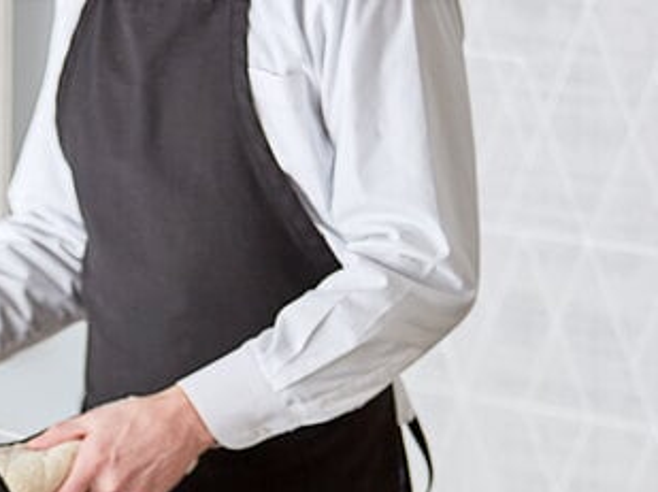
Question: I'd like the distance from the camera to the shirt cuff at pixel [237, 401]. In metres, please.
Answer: I'd estimate 3.42 m.

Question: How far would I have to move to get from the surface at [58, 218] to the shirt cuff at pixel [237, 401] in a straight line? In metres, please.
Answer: Straight line: 0.54 m.

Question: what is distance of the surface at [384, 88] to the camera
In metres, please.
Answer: Roughly 3.38 m.

